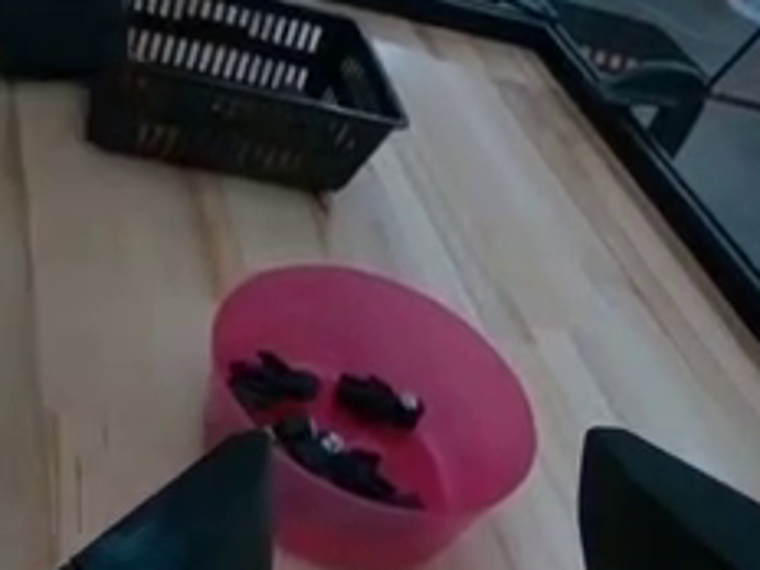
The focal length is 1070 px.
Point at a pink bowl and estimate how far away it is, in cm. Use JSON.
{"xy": [329, 316], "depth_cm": 41.3}
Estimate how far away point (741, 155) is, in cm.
311.7
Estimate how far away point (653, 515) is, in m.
0.086
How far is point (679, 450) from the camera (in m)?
0.480
